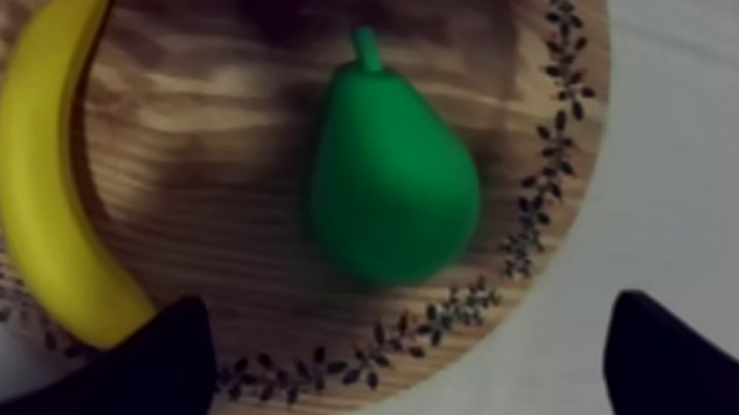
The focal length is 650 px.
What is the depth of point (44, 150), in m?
0.186
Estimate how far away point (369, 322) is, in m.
0.259
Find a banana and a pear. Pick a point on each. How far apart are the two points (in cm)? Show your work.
Banana: at (52, 175), depth: about 18.8 cm
Pear: at (392, 191), depth: about 21.0 cm
Difference across the image: about 11.4 cm
Depth difference = 21.0 - 18.8 = 2.2 cm
Total distance = sqrt(difference across the image^2 + depth difference^2) = sqrt(11.4^2 + 2.2^2) = 11.6 cm
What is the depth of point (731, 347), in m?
0.344
